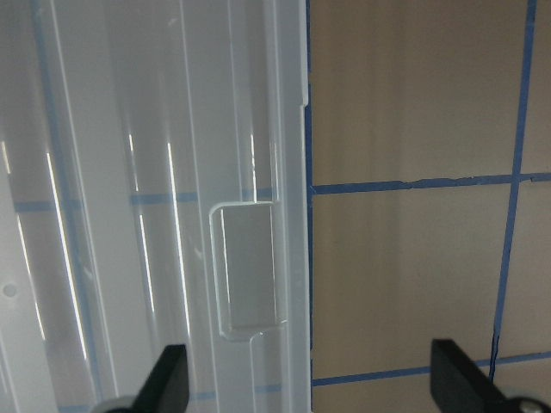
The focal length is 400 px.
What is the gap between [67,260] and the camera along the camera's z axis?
0.41 meters

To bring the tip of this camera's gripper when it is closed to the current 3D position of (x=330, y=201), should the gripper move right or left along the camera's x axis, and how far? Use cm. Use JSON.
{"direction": "right", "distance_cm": 4.4}

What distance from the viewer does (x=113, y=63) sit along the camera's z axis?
0.37 metres

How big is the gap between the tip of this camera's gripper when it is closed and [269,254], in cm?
27.4

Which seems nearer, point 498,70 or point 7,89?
point 7,89

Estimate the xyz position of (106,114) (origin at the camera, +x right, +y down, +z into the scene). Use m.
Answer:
(-0.161, -0.086, 0.377)

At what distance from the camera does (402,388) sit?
50.0cm

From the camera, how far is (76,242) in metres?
0.40

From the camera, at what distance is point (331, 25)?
1.251 feet

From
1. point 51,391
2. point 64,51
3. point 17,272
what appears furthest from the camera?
point 51,391

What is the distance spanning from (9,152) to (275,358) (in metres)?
0.35

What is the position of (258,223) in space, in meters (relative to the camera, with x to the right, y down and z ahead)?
(-0.020, 0.018, 0.422)

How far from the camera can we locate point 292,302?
451mm

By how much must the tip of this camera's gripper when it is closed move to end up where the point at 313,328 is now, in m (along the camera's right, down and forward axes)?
(0.030, 0.083, 0.303)

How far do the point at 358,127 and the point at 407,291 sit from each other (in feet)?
0.66

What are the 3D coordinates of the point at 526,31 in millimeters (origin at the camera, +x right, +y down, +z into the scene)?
(254, -179, 406)

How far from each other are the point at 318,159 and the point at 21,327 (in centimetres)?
35.5

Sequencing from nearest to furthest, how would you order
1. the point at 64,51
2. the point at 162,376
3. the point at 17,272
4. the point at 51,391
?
the point at 162,376, the point at 64,51, the point at 17,272, the point at 51,391

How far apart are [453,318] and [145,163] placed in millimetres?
396

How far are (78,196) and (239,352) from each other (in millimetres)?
242

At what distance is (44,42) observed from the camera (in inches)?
13.96

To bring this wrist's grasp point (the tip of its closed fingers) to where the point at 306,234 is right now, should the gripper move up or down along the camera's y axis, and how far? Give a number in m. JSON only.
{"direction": "up", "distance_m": 0.027}

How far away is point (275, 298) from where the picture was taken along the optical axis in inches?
17.61

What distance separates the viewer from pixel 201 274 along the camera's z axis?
16.89 inches

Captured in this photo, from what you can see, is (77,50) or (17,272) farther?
(17,272)

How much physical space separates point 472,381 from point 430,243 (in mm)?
358

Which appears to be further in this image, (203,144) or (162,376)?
(203,144)
